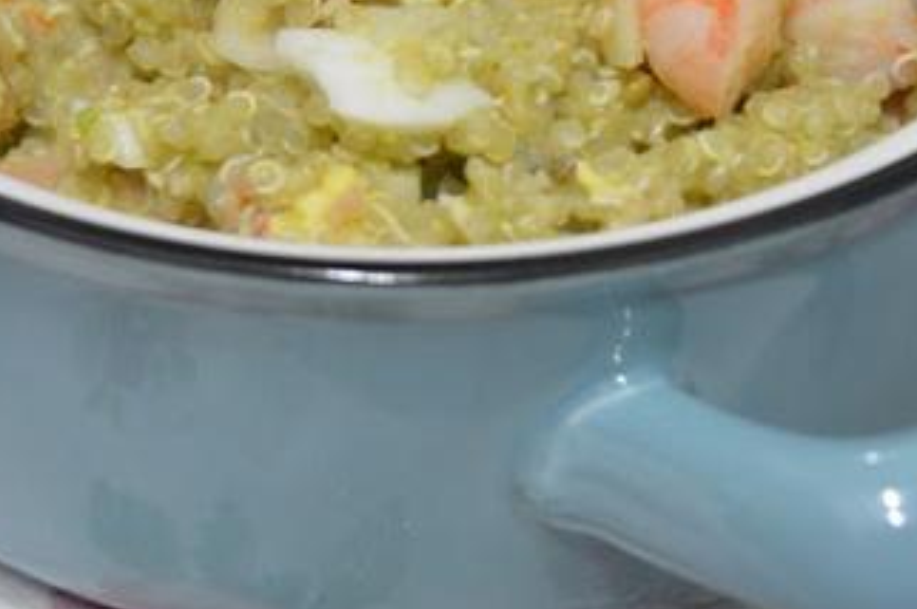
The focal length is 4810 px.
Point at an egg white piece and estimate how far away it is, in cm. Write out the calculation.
Location: (374, 83)
Opposite edges: (277, 44), (477, 112)
Span in pixels = √((477 − 277)² + (112 − 44)²) = 211 px
Real span ≈ 2.1 cm
Depth = focal length × real span ÷ span in pixels = 4810 × 2.1 ÷ 211 = 47.9 cm
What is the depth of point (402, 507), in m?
0.46
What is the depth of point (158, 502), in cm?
46.8
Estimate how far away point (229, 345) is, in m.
0.45
